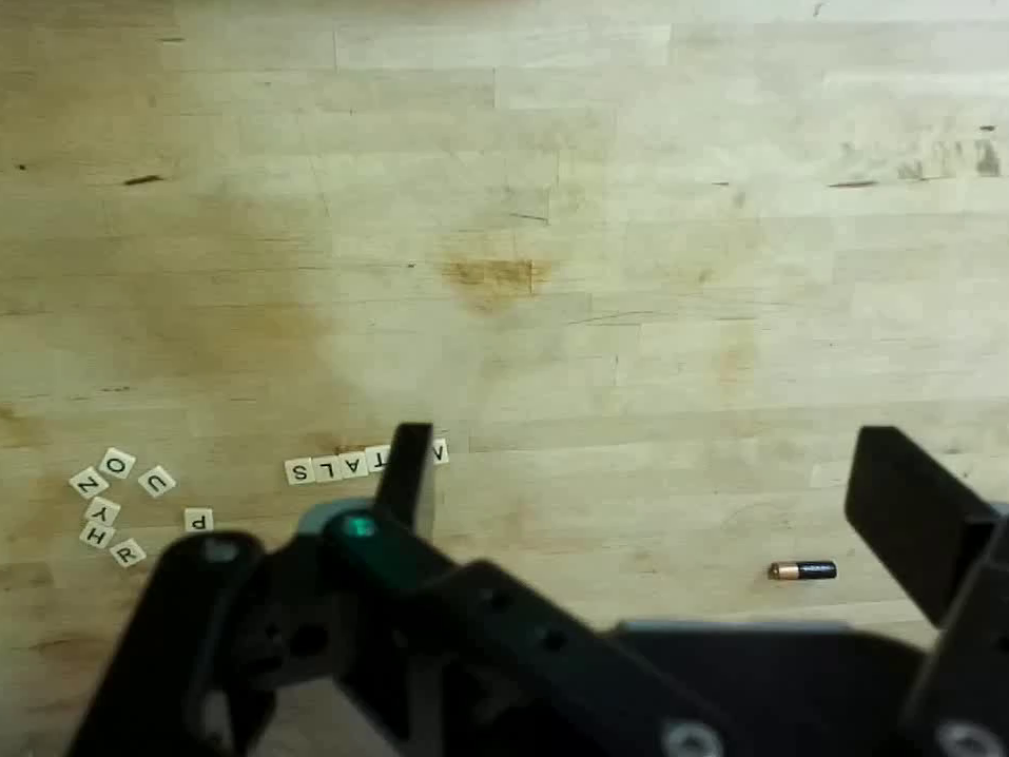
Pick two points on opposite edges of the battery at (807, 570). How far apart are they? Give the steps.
Actual size ≈ 5.4 cm
Edges: (768, 570), (836, 570)
Size in the image = 836 − 768 = 68 px
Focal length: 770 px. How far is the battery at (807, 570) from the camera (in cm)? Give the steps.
Depth = focal length × actual size ÷ size in the image = 770 × 5.4 ÷ 68 = 61.1 cm
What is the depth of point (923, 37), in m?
0.464
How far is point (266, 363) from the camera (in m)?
0.513
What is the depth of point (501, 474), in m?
0.563
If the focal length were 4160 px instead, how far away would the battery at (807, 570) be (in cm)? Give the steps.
Depth = focal length × actual size ÷ size in the image = 4160 × 5.4 ÷ 68 = 330.4 cm
